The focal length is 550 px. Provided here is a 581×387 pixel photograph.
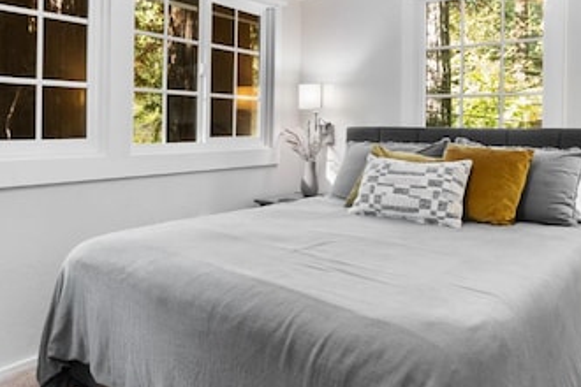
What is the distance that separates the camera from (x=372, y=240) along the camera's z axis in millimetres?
2167

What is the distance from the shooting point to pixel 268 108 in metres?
4.07

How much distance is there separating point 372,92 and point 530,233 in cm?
180

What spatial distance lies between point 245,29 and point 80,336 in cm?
254

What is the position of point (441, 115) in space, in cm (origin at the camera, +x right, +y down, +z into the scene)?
(101, -53, 366)

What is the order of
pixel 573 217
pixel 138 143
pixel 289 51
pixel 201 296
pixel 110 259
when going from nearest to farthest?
pixel 201 296
pixel 110 259
pixel 573 217
pixel 138 143
pixel 289 51

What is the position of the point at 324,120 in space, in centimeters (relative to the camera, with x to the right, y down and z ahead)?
(26, -56, 410)

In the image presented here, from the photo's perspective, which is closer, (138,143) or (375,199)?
(375,199)

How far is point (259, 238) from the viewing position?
214 cm

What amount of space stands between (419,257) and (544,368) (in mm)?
521

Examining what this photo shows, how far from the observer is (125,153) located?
2.97 m

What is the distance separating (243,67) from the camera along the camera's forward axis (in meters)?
3.91

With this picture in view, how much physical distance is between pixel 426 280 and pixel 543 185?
1.27 m

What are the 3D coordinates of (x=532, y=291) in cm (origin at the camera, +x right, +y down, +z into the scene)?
(69, 27, 162)

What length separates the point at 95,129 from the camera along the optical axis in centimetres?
288

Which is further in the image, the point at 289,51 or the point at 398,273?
the point at 289,51

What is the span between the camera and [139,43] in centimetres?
311

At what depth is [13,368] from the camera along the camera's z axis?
2.62 metres

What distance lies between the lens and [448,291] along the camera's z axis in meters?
1.54

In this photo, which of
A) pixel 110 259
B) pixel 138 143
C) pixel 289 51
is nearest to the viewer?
pixel 110 259

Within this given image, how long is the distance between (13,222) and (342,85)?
2.42 metres

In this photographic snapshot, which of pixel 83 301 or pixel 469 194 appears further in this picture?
pixel 469 194

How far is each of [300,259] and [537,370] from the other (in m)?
0.75
